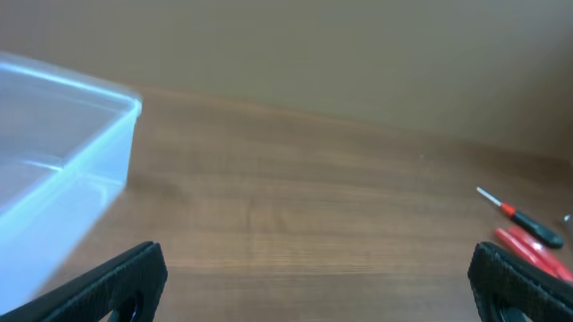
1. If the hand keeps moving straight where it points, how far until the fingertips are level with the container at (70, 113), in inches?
~8.7 in
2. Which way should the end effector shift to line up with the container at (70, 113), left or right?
left
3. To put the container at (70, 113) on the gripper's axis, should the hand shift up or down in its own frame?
down
